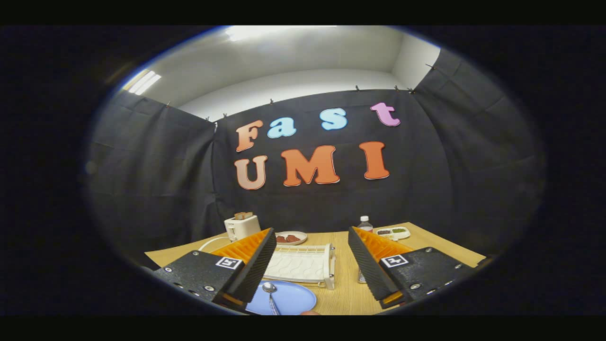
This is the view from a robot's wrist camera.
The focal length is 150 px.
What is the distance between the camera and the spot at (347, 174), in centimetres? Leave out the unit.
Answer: 93.2
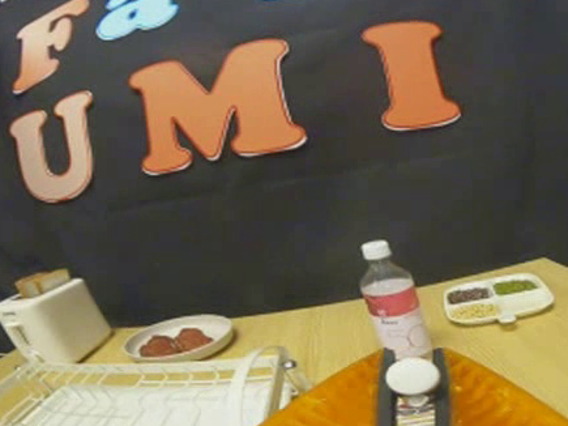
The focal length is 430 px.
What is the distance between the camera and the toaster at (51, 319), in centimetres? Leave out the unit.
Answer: 61.8
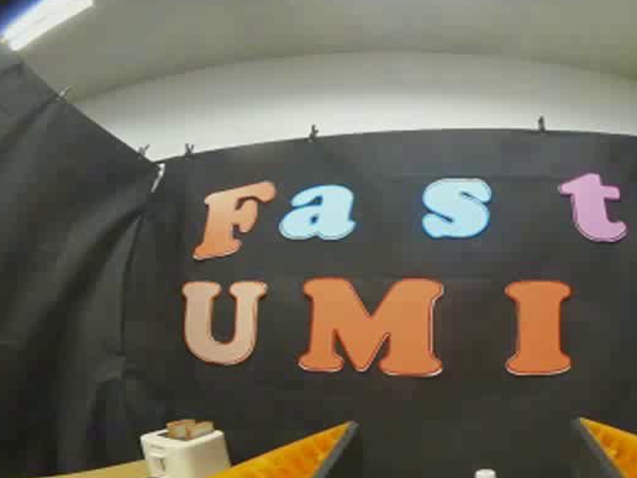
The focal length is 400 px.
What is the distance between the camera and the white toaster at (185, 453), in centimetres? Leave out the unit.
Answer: 64.8
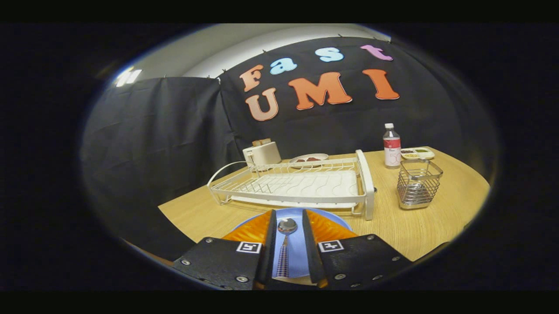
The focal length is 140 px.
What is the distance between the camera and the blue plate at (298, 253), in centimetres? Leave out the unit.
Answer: 17.0
